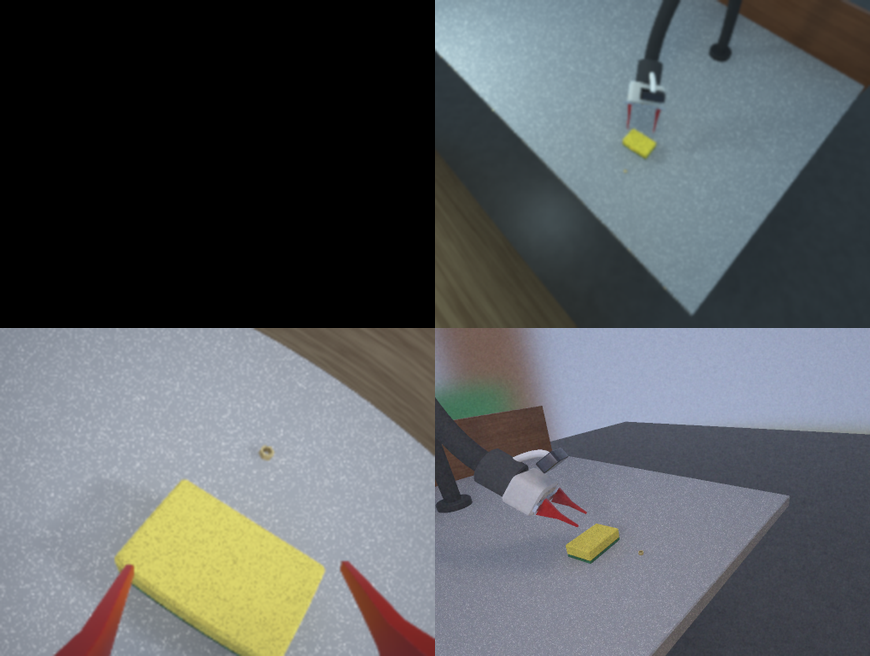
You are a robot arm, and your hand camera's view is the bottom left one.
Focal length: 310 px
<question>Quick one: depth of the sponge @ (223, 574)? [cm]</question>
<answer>About 14.5 centimetres.</answer>
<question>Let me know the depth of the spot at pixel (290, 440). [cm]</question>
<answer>About 23.9 centimetres.</answer>
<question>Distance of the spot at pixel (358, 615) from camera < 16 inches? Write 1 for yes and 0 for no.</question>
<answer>1</answer>
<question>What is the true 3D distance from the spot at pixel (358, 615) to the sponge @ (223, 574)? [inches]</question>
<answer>About 3.9 inches.</answer>
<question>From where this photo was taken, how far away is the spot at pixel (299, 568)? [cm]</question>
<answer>About 15.3 centimetres.</answer>
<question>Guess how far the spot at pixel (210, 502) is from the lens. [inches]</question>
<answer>About 6.5 inches.</answer>
